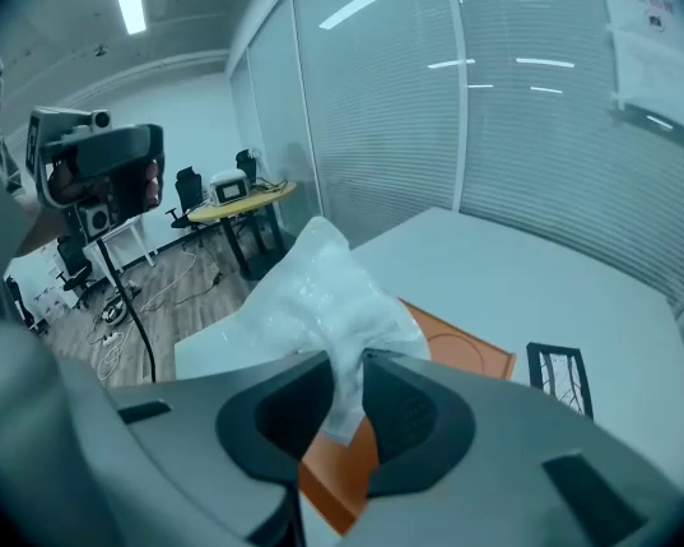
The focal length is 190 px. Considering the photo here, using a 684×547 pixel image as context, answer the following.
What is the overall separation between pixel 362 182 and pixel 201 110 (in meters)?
3.063

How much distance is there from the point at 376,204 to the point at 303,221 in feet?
3.579

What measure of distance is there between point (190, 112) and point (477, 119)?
360.6cm

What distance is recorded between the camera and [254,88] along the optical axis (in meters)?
1.460

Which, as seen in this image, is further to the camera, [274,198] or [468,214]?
[274,198]

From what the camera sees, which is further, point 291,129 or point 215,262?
point 215,262

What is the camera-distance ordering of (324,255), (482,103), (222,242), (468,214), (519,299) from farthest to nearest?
(222,242), (468,214), (482,103), (519,299), (324,255)

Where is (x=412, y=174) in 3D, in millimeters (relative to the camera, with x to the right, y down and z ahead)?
(333, -468, 807)

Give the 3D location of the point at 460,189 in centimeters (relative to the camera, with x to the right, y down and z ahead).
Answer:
(48.4, -33.5, 66.0)

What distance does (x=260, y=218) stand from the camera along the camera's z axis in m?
2.912

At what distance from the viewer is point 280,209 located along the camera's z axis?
239.4 centimetres

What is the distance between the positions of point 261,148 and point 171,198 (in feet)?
6.221

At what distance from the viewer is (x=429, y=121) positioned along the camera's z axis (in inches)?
23.78

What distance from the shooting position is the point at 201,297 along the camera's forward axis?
64.69 inches

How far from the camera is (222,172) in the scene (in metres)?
1.237

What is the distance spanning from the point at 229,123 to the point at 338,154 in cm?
260.5

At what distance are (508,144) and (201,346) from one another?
105.3cm

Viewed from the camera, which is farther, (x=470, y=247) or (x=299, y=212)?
(x=299, y=212)

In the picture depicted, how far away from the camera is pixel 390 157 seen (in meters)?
0.844

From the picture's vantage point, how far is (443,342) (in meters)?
0.230

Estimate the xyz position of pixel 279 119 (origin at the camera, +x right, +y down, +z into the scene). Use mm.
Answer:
(-586, -1393, 1396)

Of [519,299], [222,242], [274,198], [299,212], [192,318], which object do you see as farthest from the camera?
[222,242]

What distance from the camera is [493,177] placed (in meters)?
0.548
